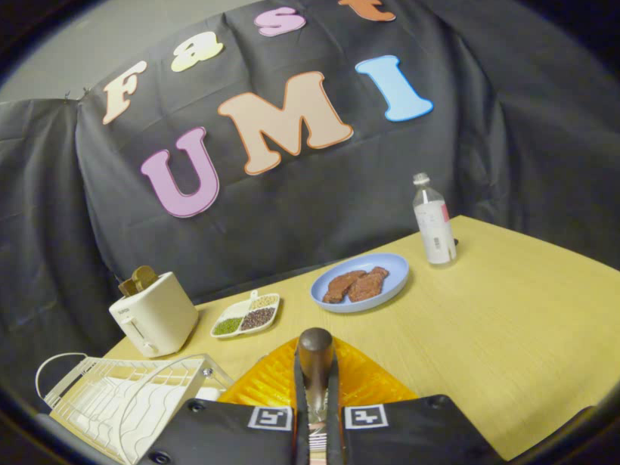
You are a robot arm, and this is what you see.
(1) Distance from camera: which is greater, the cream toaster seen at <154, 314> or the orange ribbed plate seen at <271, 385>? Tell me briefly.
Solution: The more distant is the cream toaster.
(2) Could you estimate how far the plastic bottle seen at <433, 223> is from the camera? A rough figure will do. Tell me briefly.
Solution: It's 15 inches away.
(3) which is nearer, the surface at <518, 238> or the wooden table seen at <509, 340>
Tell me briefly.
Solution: The wooden table seen at <509, 340> is nearer.
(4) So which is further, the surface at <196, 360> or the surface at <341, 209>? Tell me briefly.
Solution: That would be the surface at <341, 209>.
